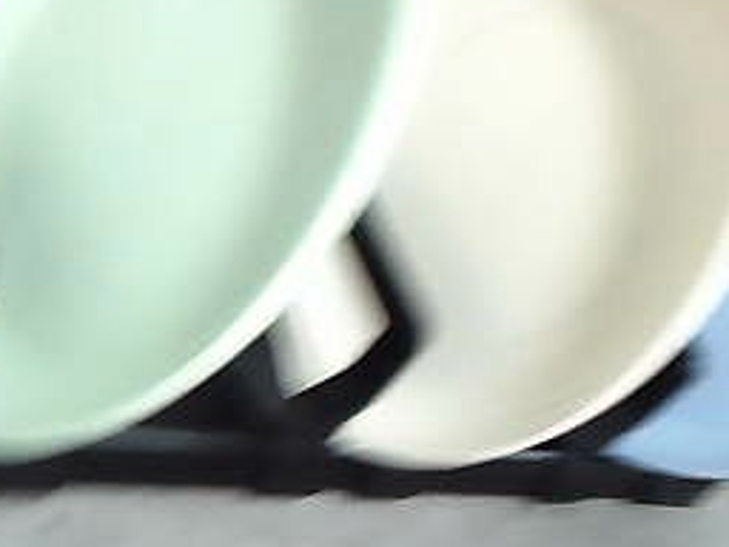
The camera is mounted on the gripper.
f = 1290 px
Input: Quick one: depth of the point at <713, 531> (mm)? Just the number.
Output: 541
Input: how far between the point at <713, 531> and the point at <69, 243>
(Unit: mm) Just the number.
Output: 318
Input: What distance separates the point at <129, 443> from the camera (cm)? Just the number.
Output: 37.6
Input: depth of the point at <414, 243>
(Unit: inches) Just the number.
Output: 17.7
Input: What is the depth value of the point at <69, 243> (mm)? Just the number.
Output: 349
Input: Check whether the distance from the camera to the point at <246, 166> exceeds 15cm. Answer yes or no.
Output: yes
